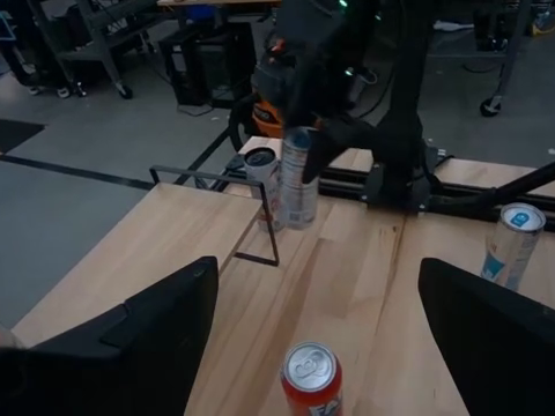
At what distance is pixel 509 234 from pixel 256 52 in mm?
3268

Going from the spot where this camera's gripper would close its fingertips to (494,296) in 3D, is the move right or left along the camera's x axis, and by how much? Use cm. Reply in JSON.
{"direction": "right", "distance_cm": 3.3}

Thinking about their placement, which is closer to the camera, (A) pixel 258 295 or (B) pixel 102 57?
(A) pixel 258 295

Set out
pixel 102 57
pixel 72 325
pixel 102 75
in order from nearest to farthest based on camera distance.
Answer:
pixel 72 325, pixel 102 57, pixel 102 75

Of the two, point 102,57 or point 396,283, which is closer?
point 396,283

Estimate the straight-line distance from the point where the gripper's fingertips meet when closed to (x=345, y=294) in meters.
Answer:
0.502

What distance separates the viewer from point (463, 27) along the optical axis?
8.669ft

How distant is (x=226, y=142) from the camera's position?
9.042ft

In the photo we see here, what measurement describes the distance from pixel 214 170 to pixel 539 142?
204.7 centimetres

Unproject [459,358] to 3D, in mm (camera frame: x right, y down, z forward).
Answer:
(43, 35, 85)

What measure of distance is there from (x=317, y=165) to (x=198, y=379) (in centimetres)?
33.6

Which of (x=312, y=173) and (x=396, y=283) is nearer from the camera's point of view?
(x=312, y=173)

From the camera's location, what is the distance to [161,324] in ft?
0.230

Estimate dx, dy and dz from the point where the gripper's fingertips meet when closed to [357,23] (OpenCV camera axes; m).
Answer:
(0.063, -0.196, 0.245)

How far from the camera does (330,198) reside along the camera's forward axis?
2.536 feet

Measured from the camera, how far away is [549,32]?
3.541 metres

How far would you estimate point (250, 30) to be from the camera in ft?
10.145

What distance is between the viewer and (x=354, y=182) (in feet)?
2.574

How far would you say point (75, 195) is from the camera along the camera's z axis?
2497 mm

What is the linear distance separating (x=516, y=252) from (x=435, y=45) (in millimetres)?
2522

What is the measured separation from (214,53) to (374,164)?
2.492 meters

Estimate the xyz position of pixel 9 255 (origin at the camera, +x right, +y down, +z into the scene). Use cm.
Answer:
(-151.1, 27.1, 213.1)

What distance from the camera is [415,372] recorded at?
0.481 meters

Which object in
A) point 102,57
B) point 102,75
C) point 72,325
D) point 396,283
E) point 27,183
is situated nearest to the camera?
point 72,325

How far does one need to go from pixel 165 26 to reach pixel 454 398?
4671 millimetres

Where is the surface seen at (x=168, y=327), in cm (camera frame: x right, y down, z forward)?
(-2.1, 2.3, 7.3)

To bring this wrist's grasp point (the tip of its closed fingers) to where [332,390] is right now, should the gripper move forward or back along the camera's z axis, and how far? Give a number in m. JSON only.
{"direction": "forward", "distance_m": 0.262}
